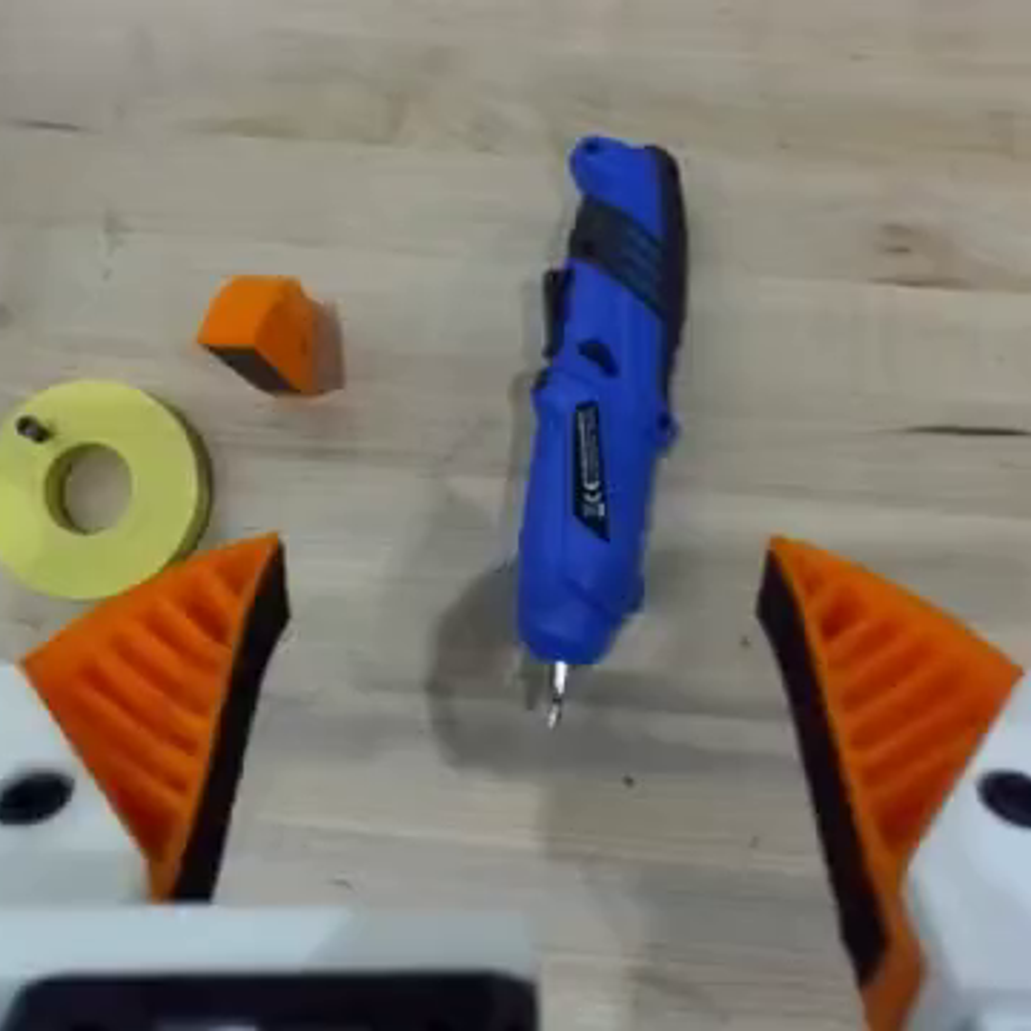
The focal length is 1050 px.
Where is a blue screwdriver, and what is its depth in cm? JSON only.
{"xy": [614, 296], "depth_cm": 39.8}
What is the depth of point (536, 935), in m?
0.414
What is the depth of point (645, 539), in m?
0.428
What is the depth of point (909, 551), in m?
0.424
